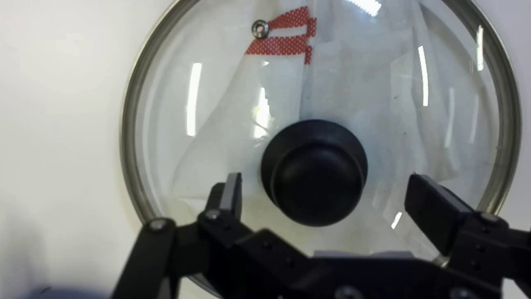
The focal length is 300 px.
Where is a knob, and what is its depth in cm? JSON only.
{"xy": [317, 179], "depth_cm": 17.7}
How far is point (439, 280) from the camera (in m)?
0.078
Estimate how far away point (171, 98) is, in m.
0.212
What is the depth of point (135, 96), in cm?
21.0
